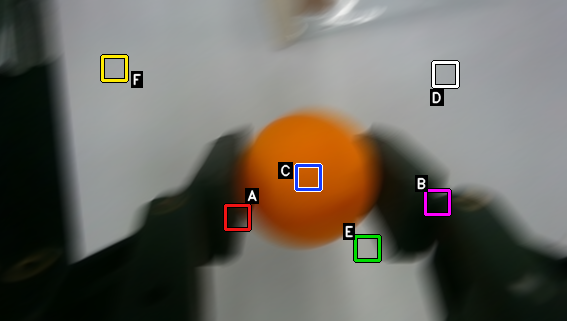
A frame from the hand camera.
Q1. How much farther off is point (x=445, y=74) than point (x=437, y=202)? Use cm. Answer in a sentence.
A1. Point (x=445, y=74) is farther by 9.8 cm.

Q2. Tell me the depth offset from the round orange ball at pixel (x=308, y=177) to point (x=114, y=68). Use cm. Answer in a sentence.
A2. Point (x=114, y=68) is 11.8 cm farther back.

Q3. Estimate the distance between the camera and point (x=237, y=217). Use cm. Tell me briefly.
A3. Close to 8.7 cm.

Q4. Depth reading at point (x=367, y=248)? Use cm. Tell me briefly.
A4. Roughly 17.2 cm from the viewpoint.

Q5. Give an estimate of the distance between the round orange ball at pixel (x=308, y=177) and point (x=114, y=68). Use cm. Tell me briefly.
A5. Around 18.5 cm.

